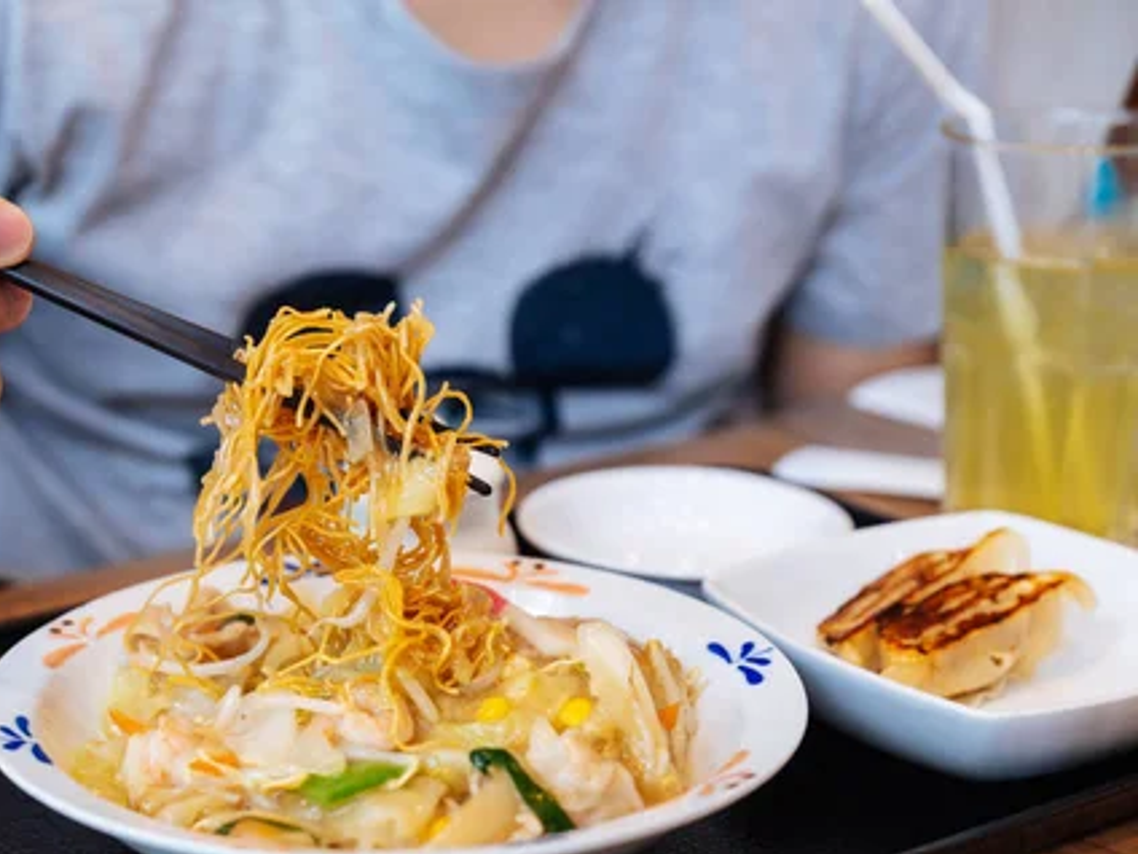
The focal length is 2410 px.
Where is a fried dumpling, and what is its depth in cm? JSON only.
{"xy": [913, 589], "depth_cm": 67.6}
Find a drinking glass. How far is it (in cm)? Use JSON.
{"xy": [1045, 323], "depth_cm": 78.2}
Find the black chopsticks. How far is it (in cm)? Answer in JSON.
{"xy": [41, 280], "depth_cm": 63.1}
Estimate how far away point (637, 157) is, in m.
1.022
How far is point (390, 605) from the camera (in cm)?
61.4
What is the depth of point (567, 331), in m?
1.016
